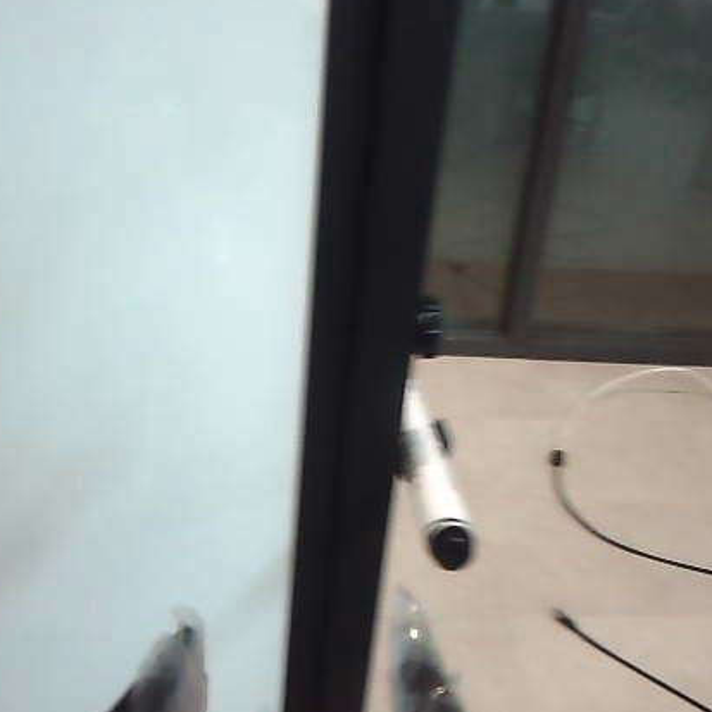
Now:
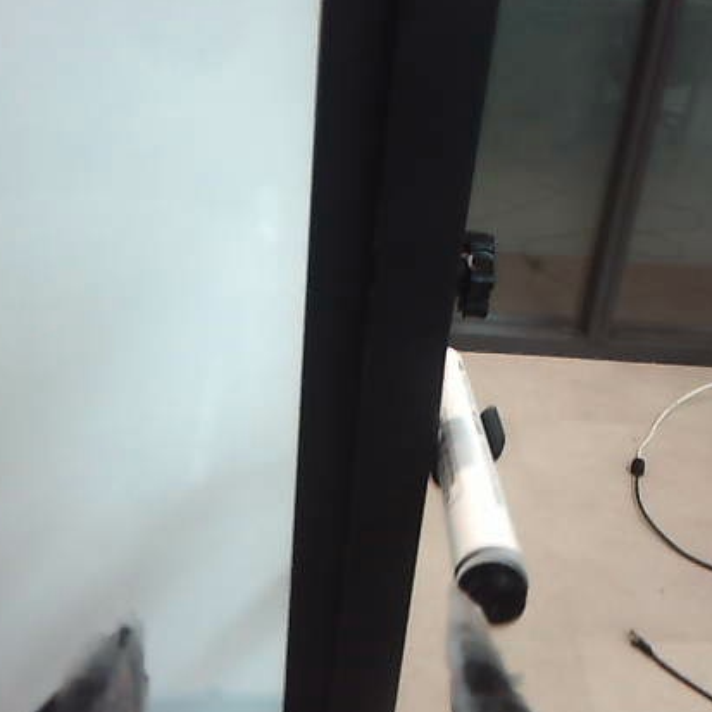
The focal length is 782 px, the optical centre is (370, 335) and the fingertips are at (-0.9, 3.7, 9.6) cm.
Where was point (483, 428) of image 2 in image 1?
[438, 435]
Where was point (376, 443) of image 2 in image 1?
[357, 451]
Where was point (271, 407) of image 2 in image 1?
[276, 426]
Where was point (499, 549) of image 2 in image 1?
[454, 521]
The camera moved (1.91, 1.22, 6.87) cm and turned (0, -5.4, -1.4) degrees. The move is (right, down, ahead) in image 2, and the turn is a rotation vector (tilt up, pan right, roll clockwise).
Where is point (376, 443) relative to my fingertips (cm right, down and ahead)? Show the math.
Match in image 1: (357, 451)
Lens distortion: small
Without the rotation = (357, 451) rotated by (0, 5.4, 1.4) degrees = (428, 452)
Disparity in x = 428 − 376 = 52 px
Pixels from centre = 428 − 370 = 58 px
Depth = (focal length × move right − pixels from centre × move ahead) ÷ disparity = (782 × 1.91 − 58 × 6.87) ÷ 52 = (1493.62 − 398.46) ÷ 52 = 1095.16 ÷ 52 = 21.1 cm
Right of the camera = (x − centre x) × depth ÷ focal length = (376 − 370) × 21.1 ÷ 782 = 0.2 cm
Down from the camera = (y − centre y) × depth ÷ focal length = (443 − 335) × 21.1 ÷ 782 = 2.9 cm
From the fingertips = (right, down, depth) − fingertips = (0.2, 2.9, 21.1) − (-0.9, 3.7, 9.6) = (1.1, -0.8, 11.5) cm
Between the fingers? no
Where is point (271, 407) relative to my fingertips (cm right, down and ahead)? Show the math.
Match in image 1: (276, 426)
Lens distortion: small
Without the rotation = (276, 426) rotated by (0, 5.4, 1.4) degrees = (348, 424)
Disparity in x = 348 − 271 = 77 px
Pixels from centre = 348 − 370 = -22 px
Depth = (focal length × move right − pixels from centre × move ahead) ÷ disparity = (782 × 1.91 − (-22) × 6.87) ÷ 77 = (1493.62 − (-151.14)) ÷ 77 = 1644.76 ÷ 77 = 21.4 cm
Right of the camera = (x − centre x) × depth ÷ focal length = (271 − 370) × 21.4 ÷ 782 = -2.7 cm
Down from the camera = (y − centre y) × depth ÷ focal length = (407 − 335) × 21.4 ÷ 782 = 2.0 cm
From the fingertips = (right, down, depth) − fingertips = (-2.7, 2.0, 21.4) − (-0.9, 3.7, 9.6) = (-1.8, -1.7, 11.8) cm
Between the fingers? no
